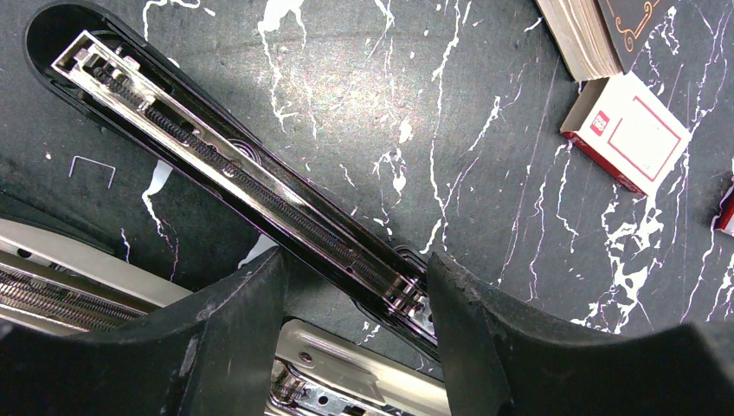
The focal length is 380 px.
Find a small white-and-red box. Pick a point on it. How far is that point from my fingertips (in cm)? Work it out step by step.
Where the fingertips would meet: at (354, 256), depth ≈ 14.9 cm
Small white-and-red box: at (620, 125), depth ≈ 18.0 cm
Ahead = object depth - fingertip depth = 18.0 - 14.9 = 3.1 cm
Right of the fingertips ≈ 12.9 cm
Down from the fingertips ≈ -6.0 cm
Straight-line distance = √(ahead² + right² + down²) = √(3.1² + 12.9² + (-6.0)²) = 14.6 cm
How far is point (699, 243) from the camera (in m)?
0.237
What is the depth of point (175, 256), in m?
0.144
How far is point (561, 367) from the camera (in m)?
0.049
